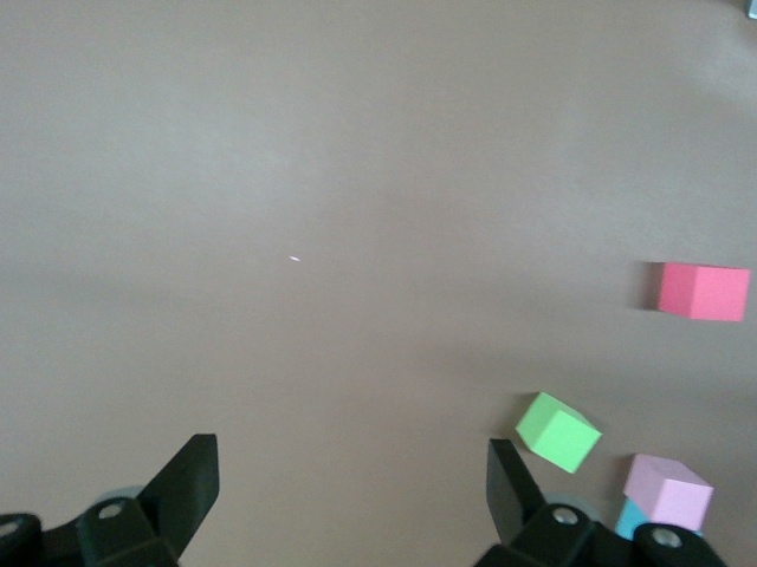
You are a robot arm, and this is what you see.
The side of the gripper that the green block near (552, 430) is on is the right.
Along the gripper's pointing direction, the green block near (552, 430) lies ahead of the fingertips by 36.1 cm.
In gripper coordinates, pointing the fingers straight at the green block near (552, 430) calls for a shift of 21.0 cm right and 13.7 cm down.
